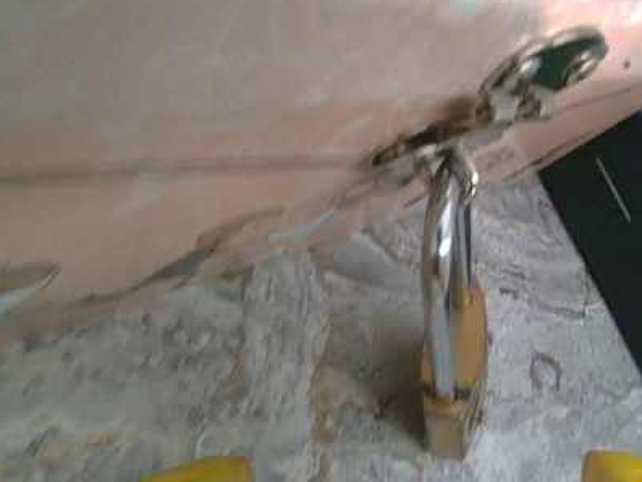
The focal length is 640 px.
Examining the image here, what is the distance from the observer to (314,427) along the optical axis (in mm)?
125

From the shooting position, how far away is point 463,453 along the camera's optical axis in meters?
0.130

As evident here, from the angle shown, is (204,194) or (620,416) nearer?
(204,194)

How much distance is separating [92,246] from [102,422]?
1.68 inches

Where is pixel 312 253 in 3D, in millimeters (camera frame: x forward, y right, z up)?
(143, -1, -3)

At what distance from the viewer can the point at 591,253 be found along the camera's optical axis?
201mm

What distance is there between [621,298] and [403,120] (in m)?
0.154

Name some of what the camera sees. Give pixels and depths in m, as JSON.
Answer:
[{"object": "small brass padlock", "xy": [451, 363], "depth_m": 0.111}, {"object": "pink tin box", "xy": [204, 55], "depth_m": 0.045}]

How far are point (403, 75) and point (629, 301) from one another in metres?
0.165

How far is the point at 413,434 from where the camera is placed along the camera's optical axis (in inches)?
5.38

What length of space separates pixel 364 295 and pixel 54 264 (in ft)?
0.268

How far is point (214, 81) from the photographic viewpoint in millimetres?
49

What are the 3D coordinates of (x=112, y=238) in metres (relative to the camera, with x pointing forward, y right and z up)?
(0.074, -0.023, 0.000)

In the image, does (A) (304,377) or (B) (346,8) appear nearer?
(B) (346,8)

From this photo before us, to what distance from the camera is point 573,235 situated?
0.204 metres

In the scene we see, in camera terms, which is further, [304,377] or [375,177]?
[304,377]

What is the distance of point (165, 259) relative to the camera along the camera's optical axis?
0.093 metres

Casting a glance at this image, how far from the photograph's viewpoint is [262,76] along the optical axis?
0.051 meters
